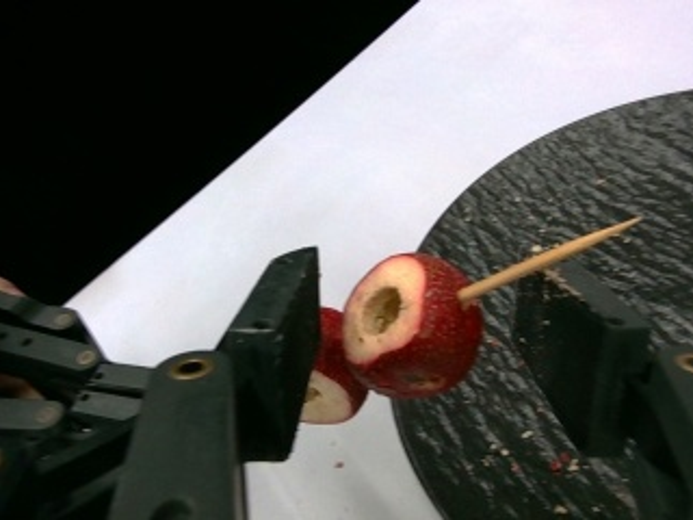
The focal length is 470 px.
Could you estimate how far the spot at (535, 154) is from the camera? (in mm) Answer in a sentence.
The spot at (535, 154) sits about 221 millimeters away.

Could you estimate how far the endmost fruit at (412, 326) is from the camera? (in mm) Answer in a sentence.
The endmost fruit at (412, 326) sits about 84 millimeters away.

Could you estimate how far the spot at (501, 31) is from the camera? (in mm) Answer in a sentence.
The spot at (501, 31) sits about 371 millimeters away.

Could you estimate how far the spot at (163, 235) is from the camera? (in mm) Answer in a sentence.
The spot at (163, 235) sits about 464 millimeters away.

Could you estimate how far the spot at (533, 252) is from the camera? (in mm) Answer in a sentence.
The spot at (533, 252) sits about 199 millimeters away.

Could you estimate how far the spot at (388, 211) is from the camera? (in mm) Answer in a sentence.
The spot at (388, 211) sits about 297 millimeters away.

